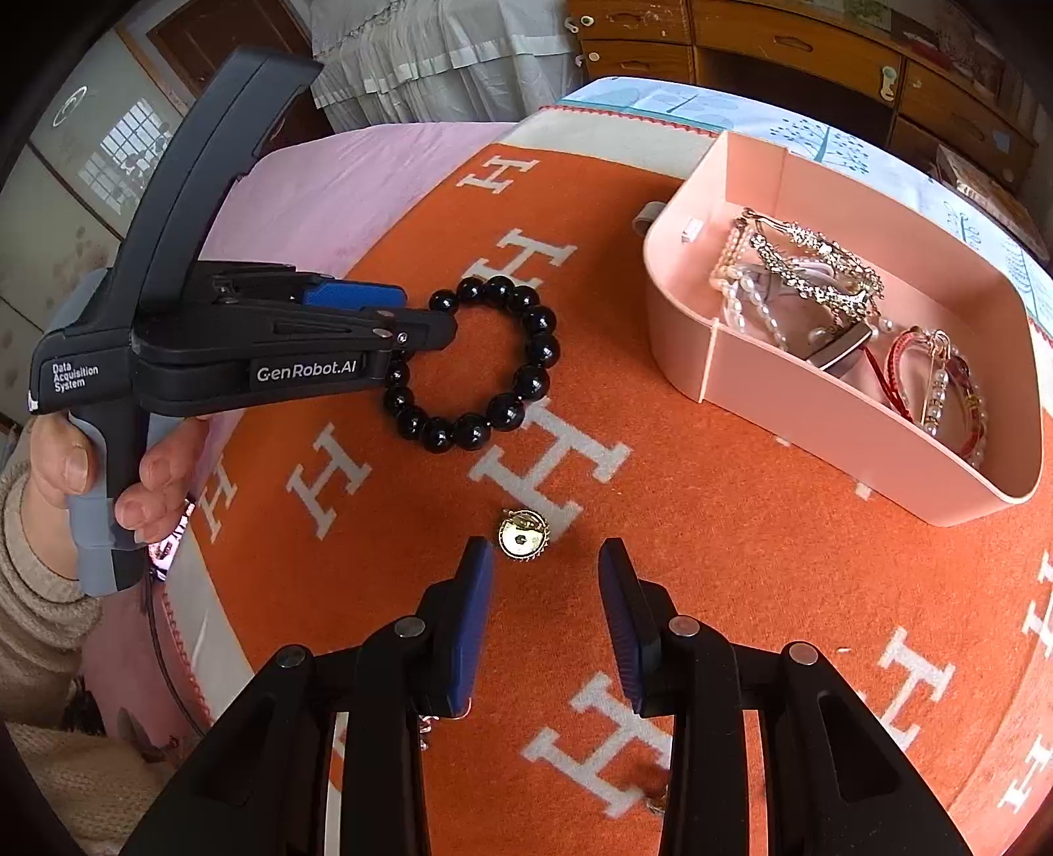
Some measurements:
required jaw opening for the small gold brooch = 2 centimeters
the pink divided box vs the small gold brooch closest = The pink divided box
